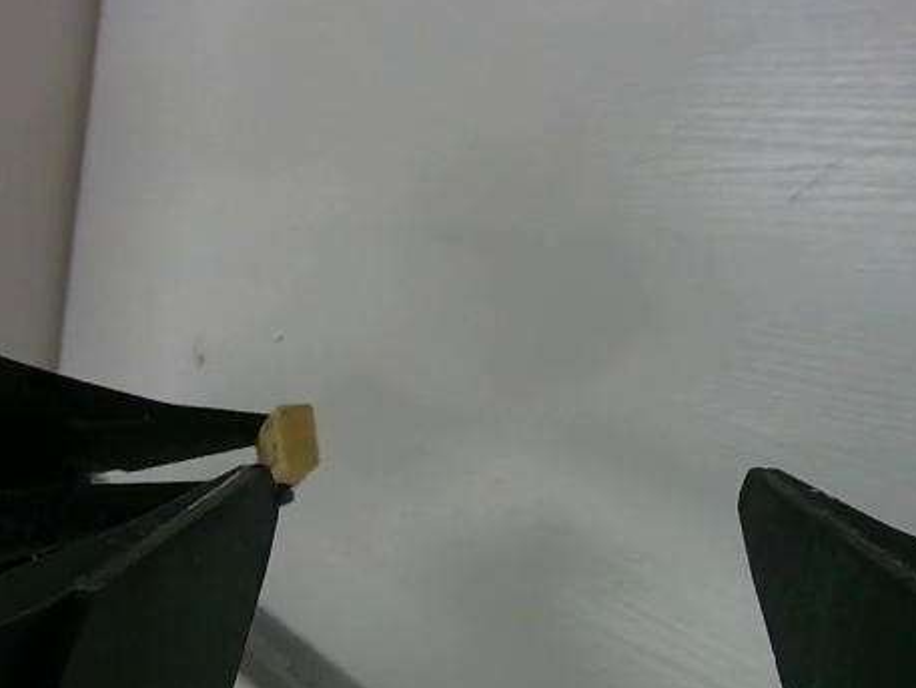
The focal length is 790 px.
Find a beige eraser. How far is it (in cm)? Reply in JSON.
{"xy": [285, 440], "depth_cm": 26.5}
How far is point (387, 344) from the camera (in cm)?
43.4
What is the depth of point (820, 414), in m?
0.280
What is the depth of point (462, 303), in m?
0.398
